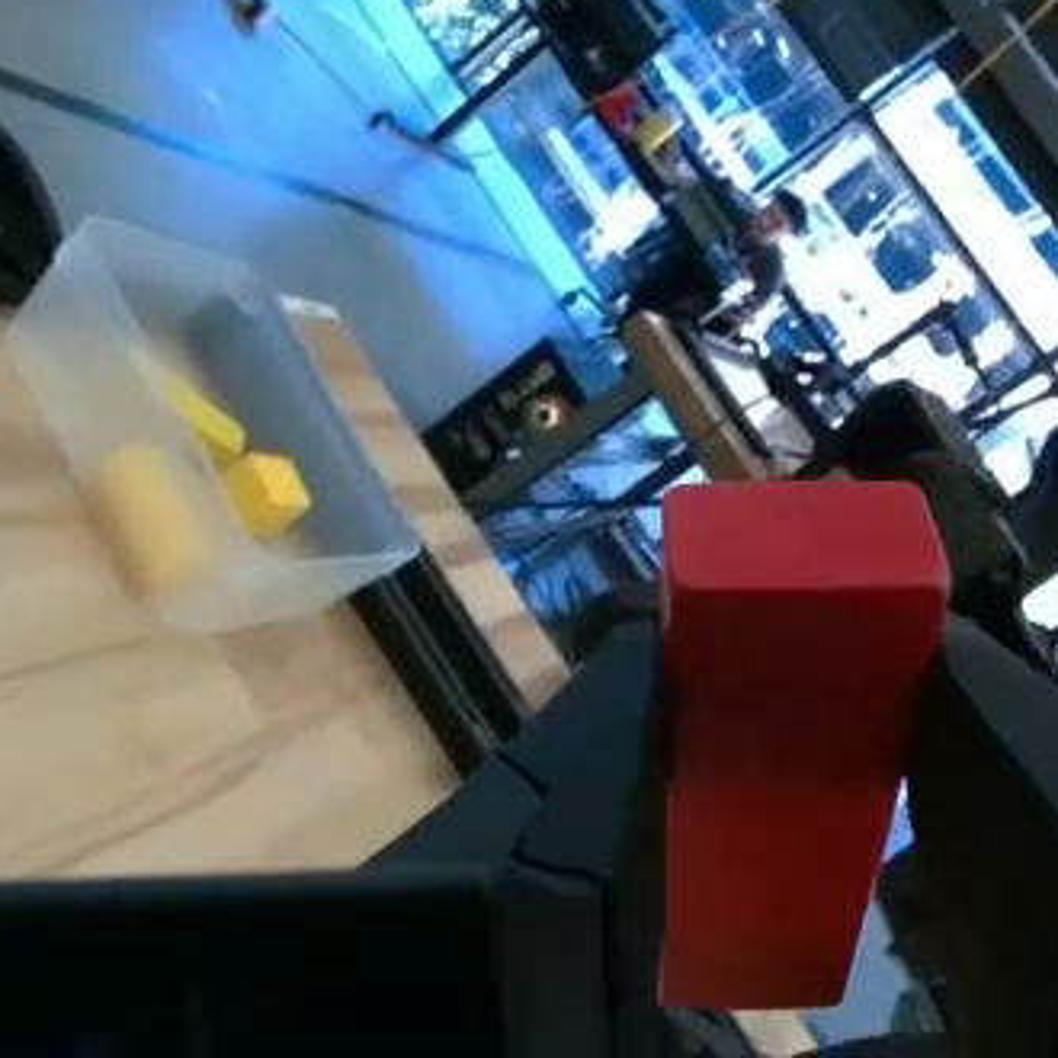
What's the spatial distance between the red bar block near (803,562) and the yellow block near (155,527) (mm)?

416 mm

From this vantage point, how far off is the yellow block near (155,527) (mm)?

438 mm

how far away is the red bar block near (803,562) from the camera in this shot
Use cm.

9.2 cm

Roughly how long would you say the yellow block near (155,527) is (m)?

0.063 m

